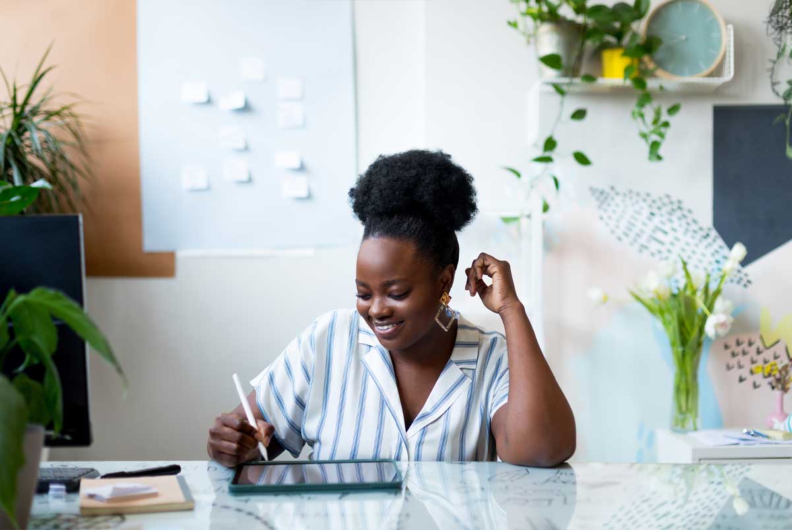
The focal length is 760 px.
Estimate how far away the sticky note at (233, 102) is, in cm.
280.3
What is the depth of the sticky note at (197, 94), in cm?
280.1
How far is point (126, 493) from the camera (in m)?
1.032
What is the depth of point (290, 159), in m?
2.814
